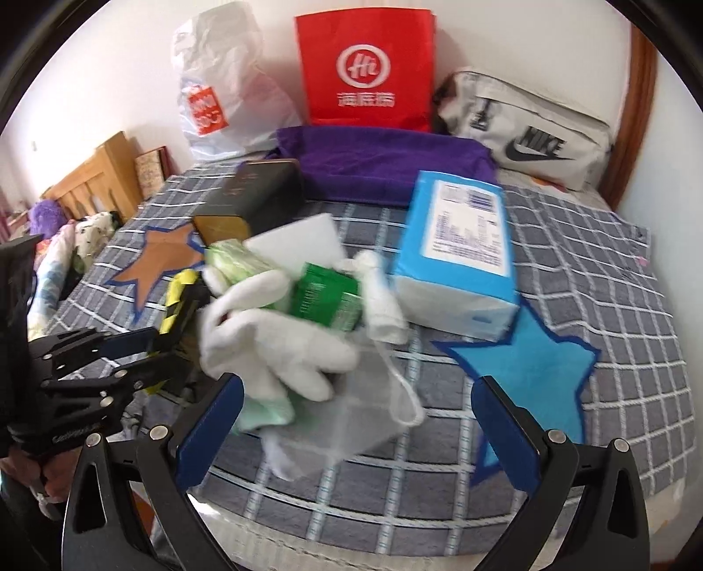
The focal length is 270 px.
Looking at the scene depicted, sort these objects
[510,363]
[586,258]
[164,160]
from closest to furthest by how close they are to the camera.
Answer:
[510,363] < [586,258] < [164,160]

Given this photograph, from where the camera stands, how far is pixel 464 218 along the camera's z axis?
0.206 metres

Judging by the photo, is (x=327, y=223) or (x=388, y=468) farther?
(x=327, y=223)

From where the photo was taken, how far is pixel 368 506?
13.3cm

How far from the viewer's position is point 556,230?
0.929 ft

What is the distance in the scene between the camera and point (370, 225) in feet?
0.954

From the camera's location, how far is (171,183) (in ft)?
1.359

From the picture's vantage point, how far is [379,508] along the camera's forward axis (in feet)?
0.431

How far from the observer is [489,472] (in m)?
0.137

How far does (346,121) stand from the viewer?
423mm

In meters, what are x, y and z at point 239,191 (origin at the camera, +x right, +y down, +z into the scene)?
(-0.121, -0.111, 0.244)

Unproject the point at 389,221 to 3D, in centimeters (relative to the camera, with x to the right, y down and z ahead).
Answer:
(3.6, -8.7, 29.5)

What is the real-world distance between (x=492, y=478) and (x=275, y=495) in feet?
0.470

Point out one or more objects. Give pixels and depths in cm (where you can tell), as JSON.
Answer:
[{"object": "purple towel", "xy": [387, 163], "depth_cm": 37.9}, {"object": "blue tissue pack", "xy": [457, 259], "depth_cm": 17.9}, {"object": "dark green packet", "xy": [325, 299], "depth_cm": 21.1}, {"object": "clear mesh bag", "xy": [352, 422]}, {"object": "rolled white sock", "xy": [382, 299], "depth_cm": 18.3}]

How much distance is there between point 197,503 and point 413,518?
151 millimetres

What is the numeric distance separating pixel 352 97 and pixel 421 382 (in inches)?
18.17

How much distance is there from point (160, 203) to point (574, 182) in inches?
30.57
